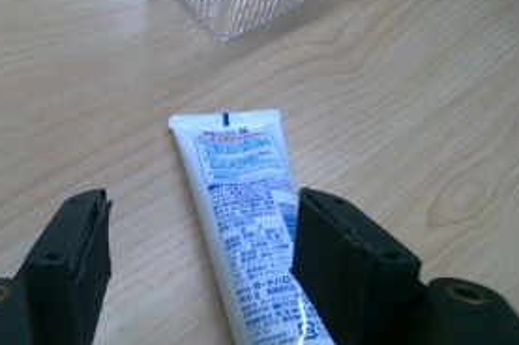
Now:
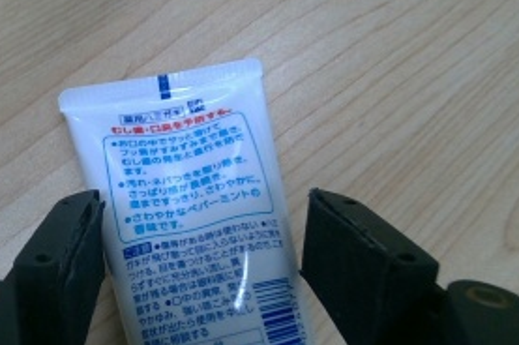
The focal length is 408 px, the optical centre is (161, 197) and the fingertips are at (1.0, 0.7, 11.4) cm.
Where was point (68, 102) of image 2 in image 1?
[174, 122]
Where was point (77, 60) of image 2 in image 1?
[177, 105]
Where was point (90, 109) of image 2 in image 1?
[186, 127]
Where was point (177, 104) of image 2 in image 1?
[232, 128]
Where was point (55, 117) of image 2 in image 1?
[164, 130]
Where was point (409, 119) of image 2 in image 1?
[366, 150]
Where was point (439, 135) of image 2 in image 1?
[385, 161]
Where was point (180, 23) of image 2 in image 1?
[235, 91]
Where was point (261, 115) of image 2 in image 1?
[280, 135]
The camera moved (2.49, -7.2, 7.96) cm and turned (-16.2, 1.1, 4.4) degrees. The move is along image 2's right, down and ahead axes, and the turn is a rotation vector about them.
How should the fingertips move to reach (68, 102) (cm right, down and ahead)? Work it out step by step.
Match in image 1: (174, 122)
Lens distortion: small
Corrected for the turn = (174, 122) rotated by (16.2, -1.1, -4.4) degrees = (156, -8)
Parallax in y = -8 - 102 = -110 px
Pixels from centre = -8 - 197 = -205 px
Depth = (focal length * move down - pixels from centre * move ahead) / parallax = (408 * (-7.2) - (-205) * 7.96) / (-110) = (-2937.6 - (-1631.8)) / (-110) = -1305.8 / (-110) = 11.9 cm
Right of the camera = (x - centre x) * depth / focal length = (68 - 161) * 11.9 / 408 = -2.7 cm
Down from the camera = (y - centre y) * depth / focal length = (102 - 197) * 11.9 / 408 = -2.8 cm
Offset = (right, down, depth) - fingertips = (-2.7, -2.8, 11.9) - (1.0, 0.7, 11.4) = (-3.7, -3.5, 0.5) cm
Between the fingers? no
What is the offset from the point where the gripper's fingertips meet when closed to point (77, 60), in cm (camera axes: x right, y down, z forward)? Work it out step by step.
Match in image 1: (177, 105)
Lens distortion: small
Corrected for the turn = (177, 105) rotated by (16.2, -1.1, -4.4) degrees = (158, -29)
Parallax in y = -29 - 60 = -89 px
Pixels from centre = -29 - 197 = -226 px
Depth = (focal length * move down - pixels from centre * move ahead) / parallax = (408 * (-7.2) - (-226) * 7.96) / (-89) = (-2937.6 - (-1798.96)) / (-89) = -1138.64 / (-89) = 12.8 cm
Right of the camera = (x - centre x) * depth / focal length = (77 - 161) * 12.8 / 408 = -2.6 cm
Down from the camera = (y - centre y) * depth / focal length = (60 - 197) * 12.8 / 408 = -4.3 cm
Offset = (right, down, depth) - fingertips = (-2.6, -4.3, 12.8) - (1.0, 0.7, 11.4) = (-3.6, -5.0, 1.4) cm
Between the fingers? no
